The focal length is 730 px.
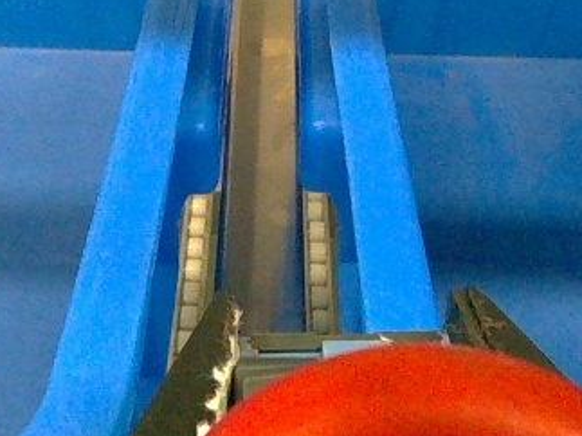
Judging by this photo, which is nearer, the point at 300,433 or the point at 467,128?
the point at 300,433

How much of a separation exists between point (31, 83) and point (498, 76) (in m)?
0.267

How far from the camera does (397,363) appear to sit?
2.77 inches

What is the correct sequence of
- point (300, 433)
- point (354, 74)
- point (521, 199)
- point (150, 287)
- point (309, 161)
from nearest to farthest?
point (300, 433) < point (150, 287) < point (354, 74) < point (309, 161) < point (521, 199)

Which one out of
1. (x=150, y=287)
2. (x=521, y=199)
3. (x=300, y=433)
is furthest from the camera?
(x=521, y=199)

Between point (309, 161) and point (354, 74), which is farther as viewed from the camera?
point (309, 161)

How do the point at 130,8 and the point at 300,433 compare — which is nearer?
the point at 300,433

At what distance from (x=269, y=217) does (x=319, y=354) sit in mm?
244

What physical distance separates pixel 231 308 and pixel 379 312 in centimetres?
3.0

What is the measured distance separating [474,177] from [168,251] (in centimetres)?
24.6

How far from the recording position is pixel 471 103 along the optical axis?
40.9 cm

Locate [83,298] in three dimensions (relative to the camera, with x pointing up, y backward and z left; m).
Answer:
(-0.015, -0.143, 0.040)

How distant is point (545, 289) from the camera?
13.61 inches

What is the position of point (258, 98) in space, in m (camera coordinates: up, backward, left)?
(0.065, -0.390, 0.017)

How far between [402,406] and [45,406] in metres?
0.083

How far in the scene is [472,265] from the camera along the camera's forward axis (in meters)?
0.350

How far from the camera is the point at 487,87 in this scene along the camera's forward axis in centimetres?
41.7

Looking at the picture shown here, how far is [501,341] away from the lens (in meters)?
0.088

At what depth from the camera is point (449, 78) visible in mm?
418

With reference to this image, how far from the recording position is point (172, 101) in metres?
0.180

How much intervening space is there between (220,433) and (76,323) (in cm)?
7.4

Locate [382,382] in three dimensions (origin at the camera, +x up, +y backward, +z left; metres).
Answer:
(-0.015, -0.069, -0.008)

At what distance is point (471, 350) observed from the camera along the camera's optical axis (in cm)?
8.7
